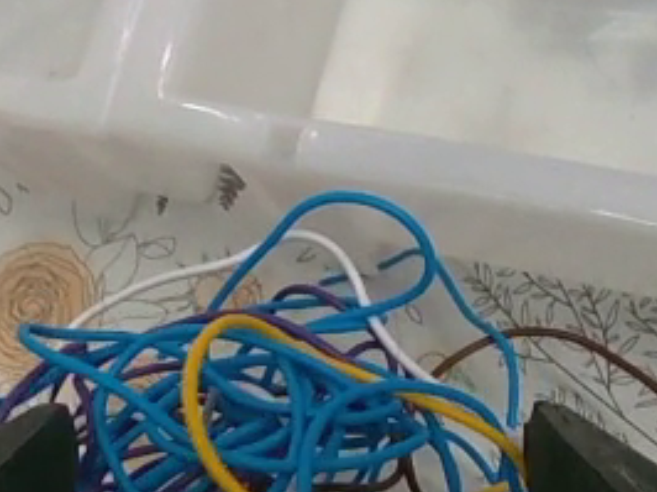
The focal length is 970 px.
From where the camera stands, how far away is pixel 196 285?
0.26m

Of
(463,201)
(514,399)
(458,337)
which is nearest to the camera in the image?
(463,201)

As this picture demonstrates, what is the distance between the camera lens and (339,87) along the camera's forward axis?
0.876 feet

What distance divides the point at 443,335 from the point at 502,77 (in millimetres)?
70

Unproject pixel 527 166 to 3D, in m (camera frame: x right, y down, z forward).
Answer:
(0.034, -0.013, 0.167)

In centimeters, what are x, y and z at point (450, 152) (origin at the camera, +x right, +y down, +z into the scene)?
(2.1, -1.6, 17.0)

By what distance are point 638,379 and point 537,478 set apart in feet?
0.30

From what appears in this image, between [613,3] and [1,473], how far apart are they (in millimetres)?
202

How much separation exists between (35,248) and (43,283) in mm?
11

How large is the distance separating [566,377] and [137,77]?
0.12m

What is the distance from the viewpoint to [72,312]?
26.5 cm

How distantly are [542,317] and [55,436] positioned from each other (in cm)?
13.6

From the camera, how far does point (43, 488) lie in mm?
129

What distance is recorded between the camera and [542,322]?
23.6cm

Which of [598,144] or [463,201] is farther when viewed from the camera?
[598,144]

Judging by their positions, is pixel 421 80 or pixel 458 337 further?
pixel 421 80

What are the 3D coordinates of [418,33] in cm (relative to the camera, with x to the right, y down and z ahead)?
(2.4, -5.7, 26.6)

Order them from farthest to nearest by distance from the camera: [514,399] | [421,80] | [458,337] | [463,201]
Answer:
[421,80], [458,337], [514,399], [463,201]

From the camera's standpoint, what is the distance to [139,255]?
0.872 feet

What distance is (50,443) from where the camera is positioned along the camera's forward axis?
134 millimetres

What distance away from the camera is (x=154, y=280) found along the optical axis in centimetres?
26.2

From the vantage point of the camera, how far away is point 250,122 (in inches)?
7.09

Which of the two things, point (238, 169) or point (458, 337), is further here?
point (458, 337)
